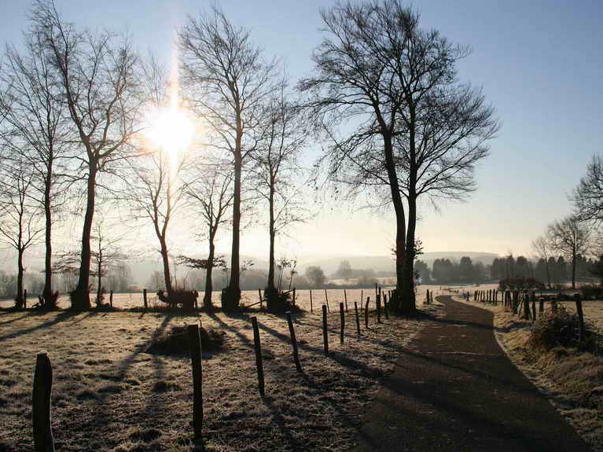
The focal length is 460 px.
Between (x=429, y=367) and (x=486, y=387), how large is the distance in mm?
2065

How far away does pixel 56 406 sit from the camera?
7.46 metres

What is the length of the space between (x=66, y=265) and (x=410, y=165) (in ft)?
98.6

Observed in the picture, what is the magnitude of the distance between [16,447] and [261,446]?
290cm

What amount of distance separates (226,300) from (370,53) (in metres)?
15.8

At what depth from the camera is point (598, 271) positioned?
172 ft

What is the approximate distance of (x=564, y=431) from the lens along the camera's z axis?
598 centimetres

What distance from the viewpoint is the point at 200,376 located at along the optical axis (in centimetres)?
621

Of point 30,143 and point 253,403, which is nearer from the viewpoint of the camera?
point 253,403

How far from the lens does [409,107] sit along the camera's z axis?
23.5m

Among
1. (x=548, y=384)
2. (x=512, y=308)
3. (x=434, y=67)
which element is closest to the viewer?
(x=548, y=384)

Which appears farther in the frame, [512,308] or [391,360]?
[512,308]

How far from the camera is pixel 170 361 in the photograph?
37.3 ft

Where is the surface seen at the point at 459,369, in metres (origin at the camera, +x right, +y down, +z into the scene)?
(3.53, 3.19, 10.20)

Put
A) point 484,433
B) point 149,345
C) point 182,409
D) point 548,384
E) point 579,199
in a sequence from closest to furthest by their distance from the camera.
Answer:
point 484,433, point 182,409, point 548,384, point 149,345, point 579,199

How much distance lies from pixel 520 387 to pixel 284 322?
1364 centimetres

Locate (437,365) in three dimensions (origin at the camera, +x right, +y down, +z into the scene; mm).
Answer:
(3150, 3227, 10601)

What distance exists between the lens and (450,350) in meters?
12.8

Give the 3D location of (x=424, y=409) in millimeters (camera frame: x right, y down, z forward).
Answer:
(1916, 2829, 7134)

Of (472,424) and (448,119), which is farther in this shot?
(448,119)

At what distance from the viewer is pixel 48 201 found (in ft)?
95.0

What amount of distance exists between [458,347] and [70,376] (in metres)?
9.84

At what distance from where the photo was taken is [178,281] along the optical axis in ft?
123
